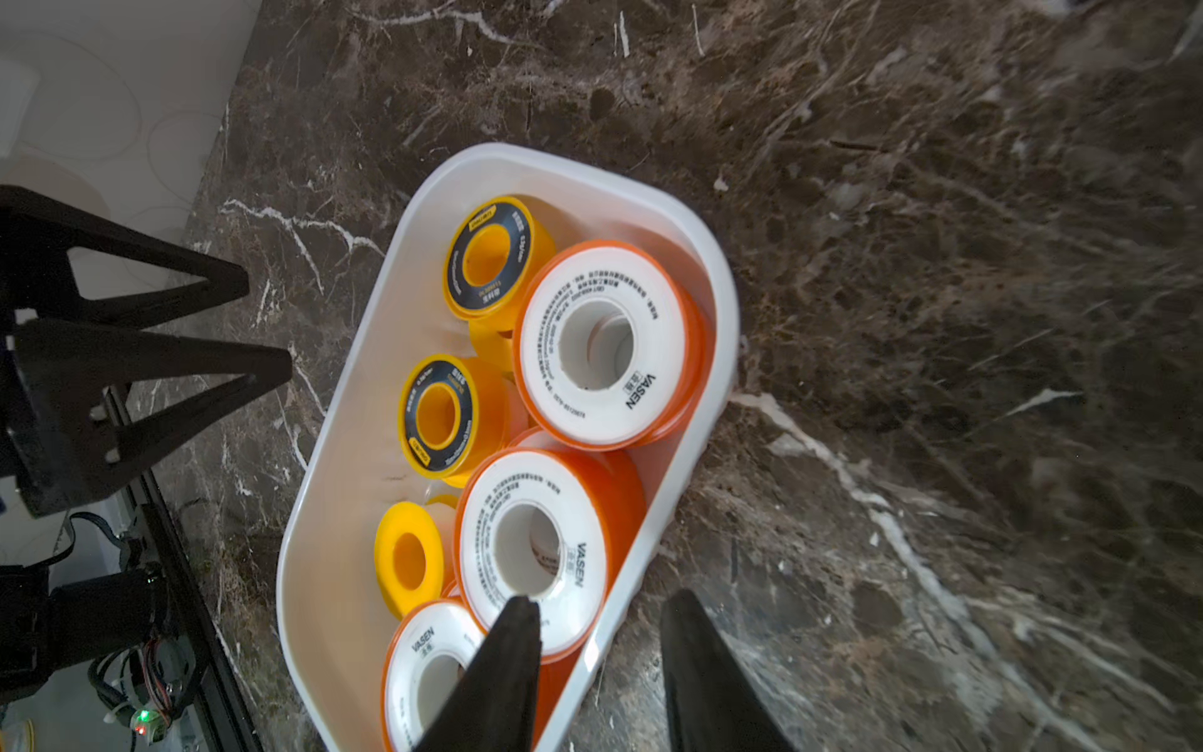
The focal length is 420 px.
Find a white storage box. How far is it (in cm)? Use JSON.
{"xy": [336, 620], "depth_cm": 21.7}
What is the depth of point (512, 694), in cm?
7.0
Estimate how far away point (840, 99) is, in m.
0.173
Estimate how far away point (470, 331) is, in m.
0.217
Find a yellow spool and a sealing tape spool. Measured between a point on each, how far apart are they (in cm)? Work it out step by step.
Yellow spool: at (503, 246), depth ≈ 19.1 cm
Sealing tape spool: at (611, 346), depth ≈ 16.0 cm
Gap across the image ≈ 6.5 cm
Depth gap = 19.1 − 16.0 = 3.1 cm
Distance = √(gap across the image² + depth gap²) = √(6.5² + 3.1²) = 7.2 cm
